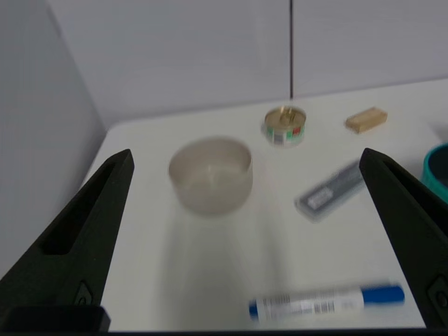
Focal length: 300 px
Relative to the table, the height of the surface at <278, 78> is 5.1 centimetres.
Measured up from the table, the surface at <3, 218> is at 7.1 centimetres.
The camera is 30.1 centimetres above the table.
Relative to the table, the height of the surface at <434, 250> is 22.7 centimetres.
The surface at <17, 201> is 6.7 centimetres above the table.
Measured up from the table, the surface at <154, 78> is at 8.7 centimetres.
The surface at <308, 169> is 0.0 centimetres above the table.
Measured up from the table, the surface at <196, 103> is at 2.1 centimetres.
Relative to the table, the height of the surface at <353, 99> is 0.0 centimetres.
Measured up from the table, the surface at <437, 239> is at 23.0 centimetres.
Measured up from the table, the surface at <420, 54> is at 5.2 centimetres.
